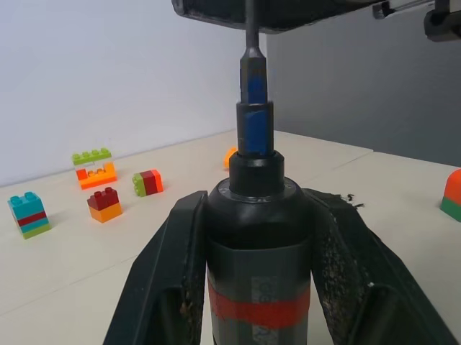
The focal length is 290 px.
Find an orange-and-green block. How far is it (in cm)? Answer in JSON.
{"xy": [450, 206], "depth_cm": 33.0}
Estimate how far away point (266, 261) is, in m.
0.076
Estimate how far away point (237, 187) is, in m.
0.081
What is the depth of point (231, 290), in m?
0.081
